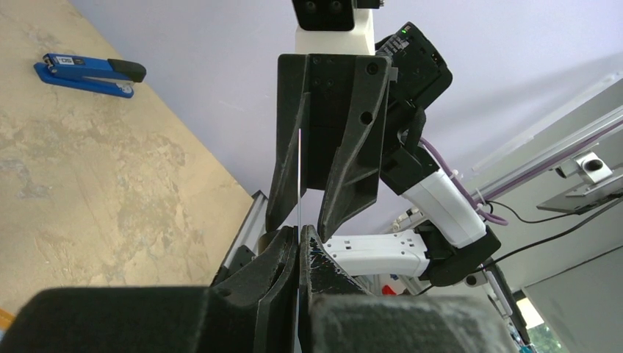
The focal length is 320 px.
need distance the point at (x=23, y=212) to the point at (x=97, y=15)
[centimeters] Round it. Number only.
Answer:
47
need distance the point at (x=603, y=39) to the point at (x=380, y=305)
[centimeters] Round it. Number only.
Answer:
90
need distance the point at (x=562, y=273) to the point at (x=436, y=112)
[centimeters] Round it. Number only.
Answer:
240
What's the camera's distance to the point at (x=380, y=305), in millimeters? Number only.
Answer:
32
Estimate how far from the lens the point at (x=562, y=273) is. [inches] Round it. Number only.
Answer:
92
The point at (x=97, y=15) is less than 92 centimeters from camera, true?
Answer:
Yes.
